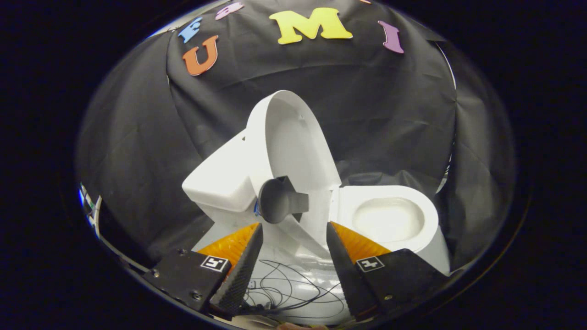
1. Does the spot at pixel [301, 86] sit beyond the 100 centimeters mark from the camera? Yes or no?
No.
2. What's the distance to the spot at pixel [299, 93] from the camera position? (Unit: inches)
26.4 inches.
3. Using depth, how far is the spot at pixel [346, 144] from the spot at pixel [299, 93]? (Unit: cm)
42.9 centimeters.
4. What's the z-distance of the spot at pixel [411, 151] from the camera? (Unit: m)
0.722 meters.
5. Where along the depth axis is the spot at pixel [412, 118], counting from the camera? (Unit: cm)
60.6 centimeters.
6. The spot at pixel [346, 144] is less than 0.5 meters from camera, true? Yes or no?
No.
